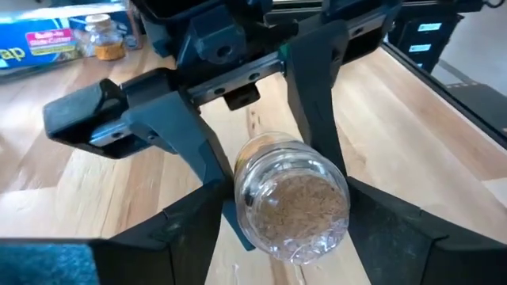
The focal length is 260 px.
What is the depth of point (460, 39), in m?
1.824
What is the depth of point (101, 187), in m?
0.214
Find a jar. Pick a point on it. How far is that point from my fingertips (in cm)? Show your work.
Where the fingertips would meet: pixel (279, 189), depth: about 11.0 cm
Jar: pixel (291, 190), depth: about 8.3 cm
Forward = object depth - fingertip depth = 8.3 - 11.0 = -2.7 cm
Right of the fingertips: about 0.2 cm
Down from the fingertips: about -0.4 cm
Total distance = sqrt(forward^2 + right^2 + down^2) = sqrt((-2.7)^2 + 0.2^2 + (-0.4)^2) = 2.7 cm
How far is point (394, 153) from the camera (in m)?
0.239
